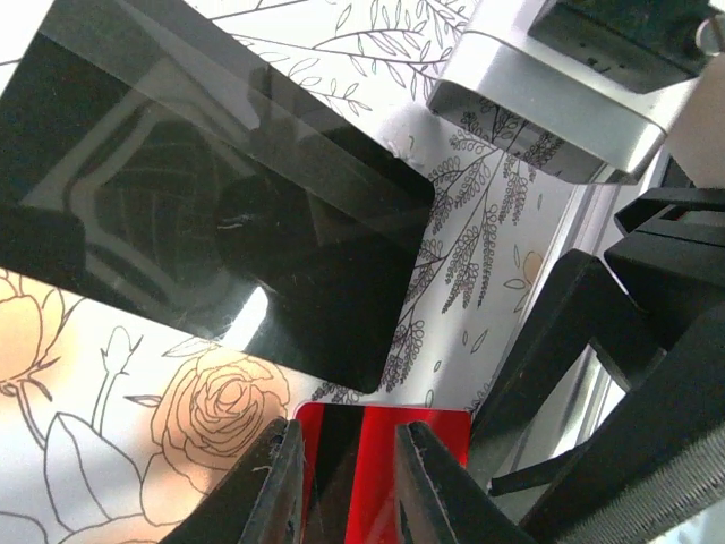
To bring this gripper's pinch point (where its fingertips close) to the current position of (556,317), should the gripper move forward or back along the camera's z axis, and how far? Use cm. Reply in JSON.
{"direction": "forward", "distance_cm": 2.7}

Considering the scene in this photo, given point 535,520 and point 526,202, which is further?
point 526,202

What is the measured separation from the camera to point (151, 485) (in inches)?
3.21

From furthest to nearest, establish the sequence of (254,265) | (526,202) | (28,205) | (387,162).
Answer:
(526,202), (387,162), (254,265), (28,205)

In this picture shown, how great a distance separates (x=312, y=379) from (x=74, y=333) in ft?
0.151

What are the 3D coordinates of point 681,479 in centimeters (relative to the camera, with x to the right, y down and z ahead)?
(4.6, 3.0, 7.3)

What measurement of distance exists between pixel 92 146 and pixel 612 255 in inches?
4.43

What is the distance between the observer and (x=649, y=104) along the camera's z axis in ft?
0.264

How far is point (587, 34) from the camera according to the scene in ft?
0.243

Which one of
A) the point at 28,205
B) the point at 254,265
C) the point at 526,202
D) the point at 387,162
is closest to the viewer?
the point at 28,205

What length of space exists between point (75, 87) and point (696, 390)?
104 millimetres

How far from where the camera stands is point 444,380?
0.127 m

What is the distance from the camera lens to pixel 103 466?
0.077 meters

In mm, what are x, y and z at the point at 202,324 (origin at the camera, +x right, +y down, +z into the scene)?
(-29, 9, 87)

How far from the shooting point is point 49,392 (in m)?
0.072

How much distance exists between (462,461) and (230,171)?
90 millimetres

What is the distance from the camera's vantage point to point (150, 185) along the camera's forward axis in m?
0.081

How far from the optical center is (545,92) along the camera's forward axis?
0.272 feet

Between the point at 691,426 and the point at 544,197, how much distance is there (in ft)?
0.320

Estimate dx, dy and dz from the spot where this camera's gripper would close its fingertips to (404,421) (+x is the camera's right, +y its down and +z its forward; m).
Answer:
(0.012, 0.001, 0.022)

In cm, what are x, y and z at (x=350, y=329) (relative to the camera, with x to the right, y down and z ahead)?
(-0.3, 1.3, 10.8)

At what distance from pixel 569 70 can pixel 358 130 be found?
0.045 metres

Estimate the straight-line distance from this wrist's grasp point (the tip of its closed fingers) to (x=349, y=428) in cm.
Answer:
1.2

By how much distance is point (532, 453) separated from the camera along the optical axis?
0.151 meters

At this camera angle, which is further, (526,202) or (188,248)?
(526,202)

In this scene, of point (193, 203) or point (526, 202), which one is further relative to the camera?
point (526, 202)

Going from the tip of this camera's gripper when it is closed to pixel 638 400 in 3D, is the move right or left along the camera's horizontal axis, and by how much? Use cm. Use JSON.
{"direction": "right", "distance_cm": 4.7}
